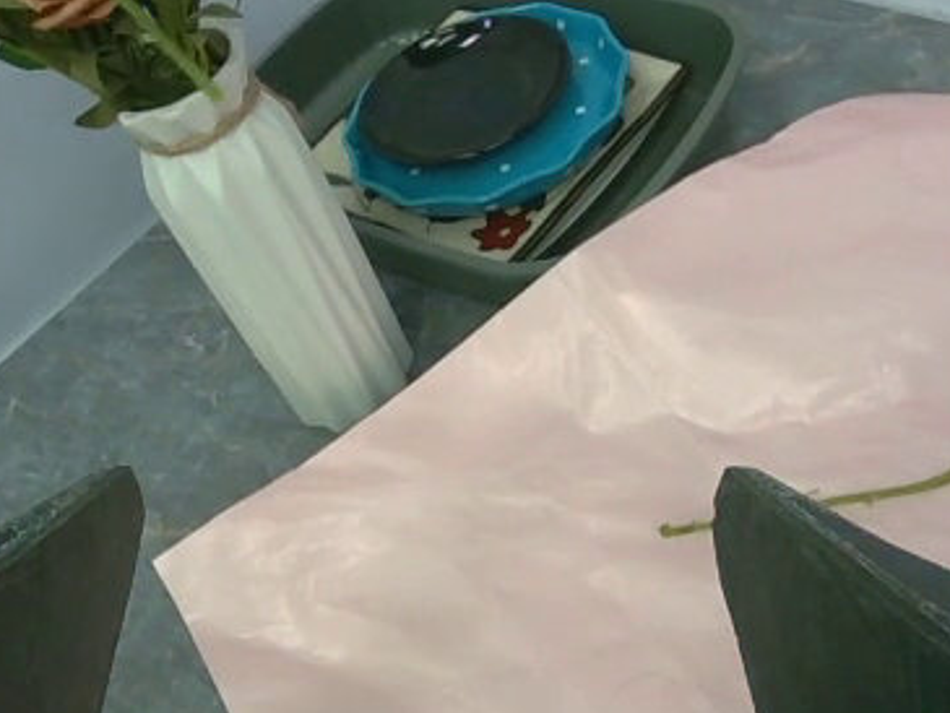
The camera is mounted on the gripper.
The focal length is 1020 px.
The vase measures 3.0in across.
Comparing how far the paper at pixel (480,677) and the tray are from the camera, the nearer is the paper.
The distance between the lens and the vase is 18.6in.
